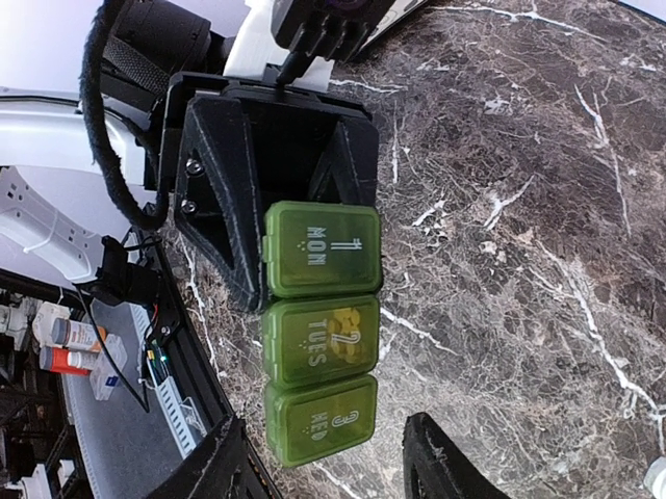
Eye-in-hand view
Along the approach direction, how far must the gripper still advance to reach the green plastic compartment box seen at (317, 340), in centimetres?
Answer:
2.4 centimetres
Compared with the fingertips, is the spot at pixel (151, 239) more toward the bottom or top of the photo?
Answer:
top
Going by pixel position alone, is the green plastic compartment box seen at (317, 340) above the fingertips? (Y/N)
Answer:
Y
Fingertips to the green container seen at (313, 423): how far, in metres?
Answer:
0.016 metres
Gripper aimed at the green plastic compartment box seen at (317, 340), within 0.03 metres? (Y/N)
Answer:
Y
